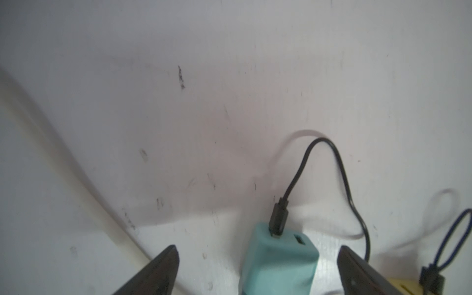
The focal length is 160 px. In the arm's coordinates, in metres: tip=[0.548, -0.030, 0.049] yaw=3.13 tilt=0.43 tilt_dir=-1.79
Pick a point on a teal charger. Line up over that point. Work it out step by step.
Teal charger: at (278, 263)
Spot straight below the gripper: (241, 224)
Error right in the image ≈ 0.020 m
Error up in the image ≈ -0.011 m
Image right, in the arm's axes = (cos(yaw), sin(yaw)) = (cos(3.13), sin(3.13)) = (-1.000, 0.012)
Image up, in the arm's axes = (-sin(yaw), cos(yaw)) = (-0.012, -1.000)
Move = error right × image right + error up × image up = 0.020 × (-1.000, 0.012) + (-0.011) × (-0.012, -1.000) = (-0.020, 0.011) m
New position = tip + move = (0.548, -0.030) + (-0.020, 0.011) = (0.528, -0.019) m
Length of the move = √((-0.020)² + 0.011²) = 0.023 m
Lined up before the move (within 0.02 m)? 0.023 ≥ 0.02, so no
